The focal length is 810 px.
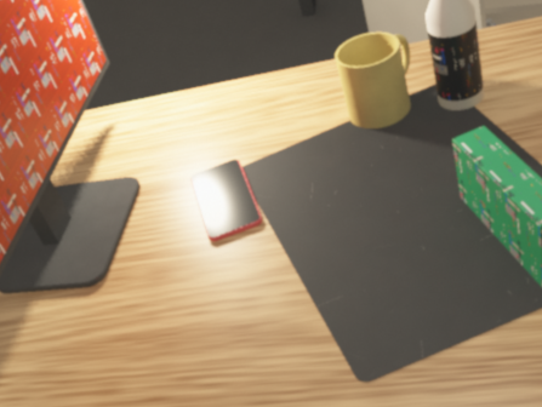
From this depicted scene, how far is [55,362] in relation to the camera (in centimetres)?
95.0

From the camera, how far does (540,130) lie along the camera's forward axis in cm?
104.9

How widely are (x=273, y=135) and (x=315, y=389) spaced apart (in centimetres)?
46.8

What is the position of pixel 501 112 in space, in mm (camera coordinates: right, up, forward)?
(298, 119, 1096)

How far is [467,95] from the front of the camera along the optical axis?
1106 mm

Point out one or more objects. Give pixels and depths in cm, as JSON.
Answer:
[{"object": "phone", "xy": [226, 200], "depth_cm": 109.1}, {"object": "mug", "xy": [376, 82], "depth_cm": 109.2}, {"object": "box", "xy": [518, 207], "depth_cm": 83.1}, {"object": "bottle", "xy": [454, 41], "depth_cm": 105.5}]

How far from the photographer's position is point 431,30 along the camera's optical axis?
1.064 metres

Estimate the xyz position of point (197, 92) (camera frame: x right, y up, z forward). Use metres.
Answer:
(-0.123, 0.184, 1.347)

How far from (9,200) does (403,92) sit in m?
0.540

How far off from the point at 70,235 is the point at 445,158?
51.3cm

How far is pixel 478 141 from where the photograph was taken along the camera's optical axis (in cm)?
91.9

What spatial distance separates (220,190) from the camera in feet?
3.646

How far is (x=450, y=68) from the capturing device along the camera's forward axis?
1082mm

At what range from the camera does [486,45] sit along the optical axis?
4.018 ft

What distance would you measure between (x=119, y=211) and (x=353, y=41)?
0.401 meters
